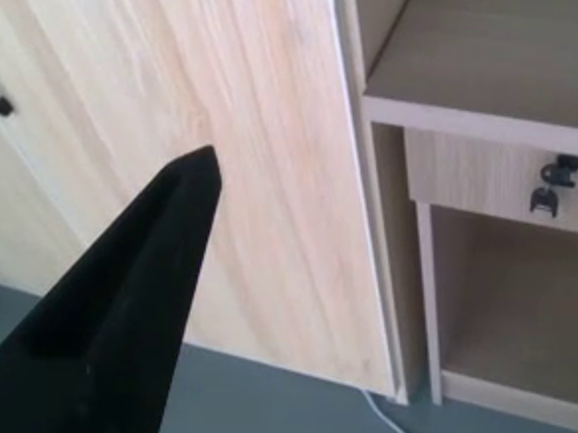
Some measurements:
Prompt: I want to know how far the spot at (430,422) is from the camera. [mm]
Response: 978

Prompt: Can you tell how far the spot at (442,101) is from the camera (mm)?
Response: 488

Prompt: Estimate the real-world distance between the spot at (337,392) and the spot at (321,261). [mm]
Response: 390

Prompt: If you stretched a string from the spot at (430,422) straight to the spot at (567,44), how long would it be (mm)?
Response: 662

